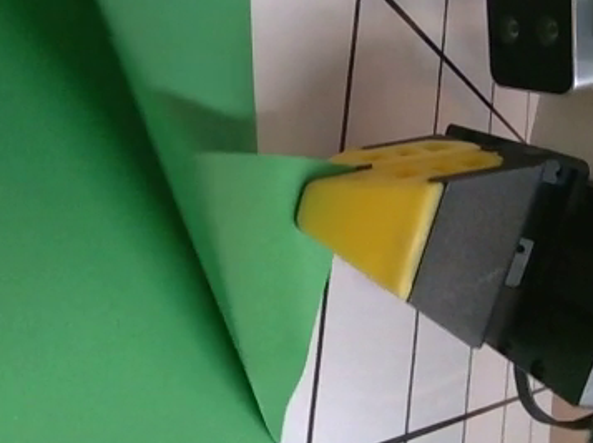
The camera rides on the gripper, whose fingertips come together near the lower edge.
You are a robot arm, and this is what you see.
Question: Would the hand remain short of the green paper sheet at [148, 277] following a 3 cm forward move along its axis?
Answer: yep

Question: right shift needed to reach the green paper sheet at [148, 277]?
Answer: nope

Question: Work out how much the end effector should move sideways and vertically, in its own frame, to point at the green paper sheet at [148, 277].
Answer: left: 3.6 cm / down: 2.4 cm

